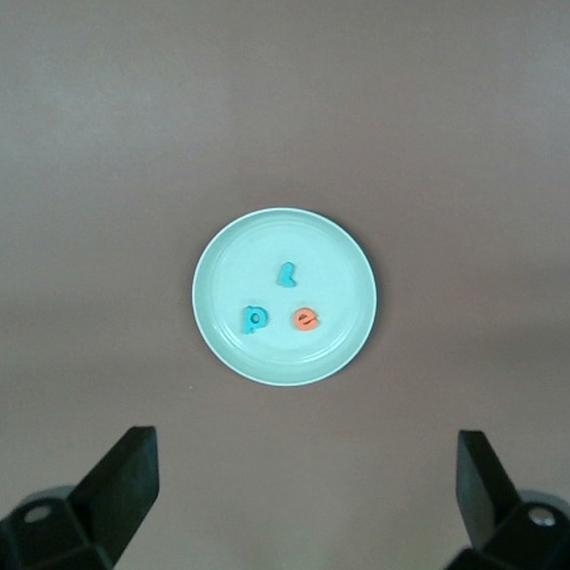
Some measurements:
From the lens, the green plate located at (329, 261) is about 56.1 centimeters away.
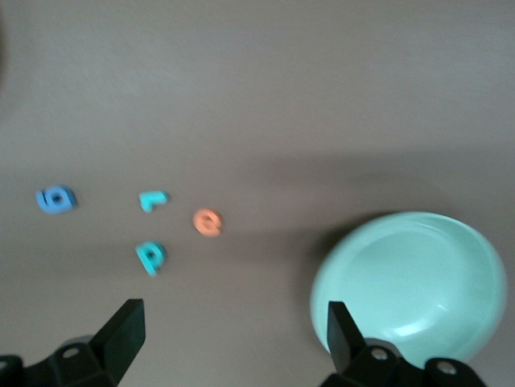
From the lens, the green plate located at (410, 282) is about 33.9 centimeters away.
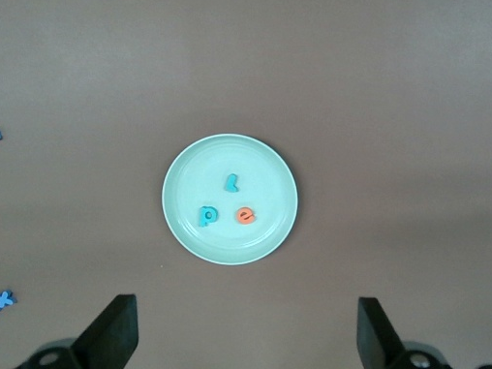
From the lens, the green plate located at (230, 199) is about 57.0 centimeters away.
